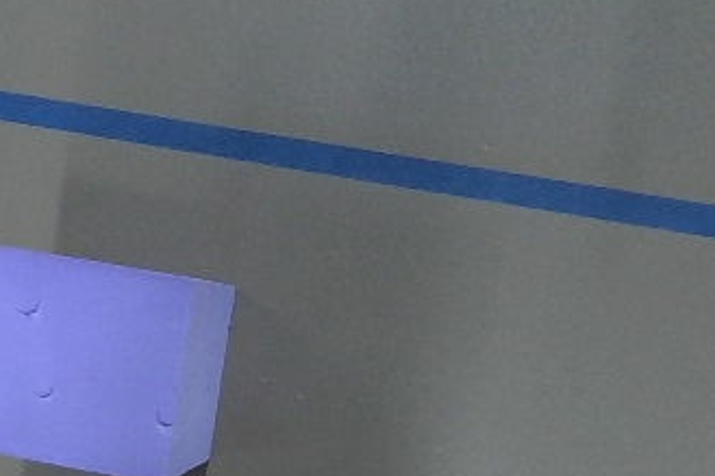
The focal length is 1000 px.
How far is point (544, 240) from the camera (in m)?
0.322
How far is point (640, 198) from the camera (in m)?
0.317
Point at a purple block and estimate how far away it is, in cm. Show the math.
Location: (98, 364)
Edge pixels: (83, 467), (116, 265)
Span in the image = √((116 − 83)² + (467 − 265)²) = 205 px
True span ≈ 5.8 cm
Distance from the camera = focal length × true span / span in the image = 1000 × 5.8 / 205 = 28.3 cm
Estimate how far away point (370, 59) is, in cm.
32.7
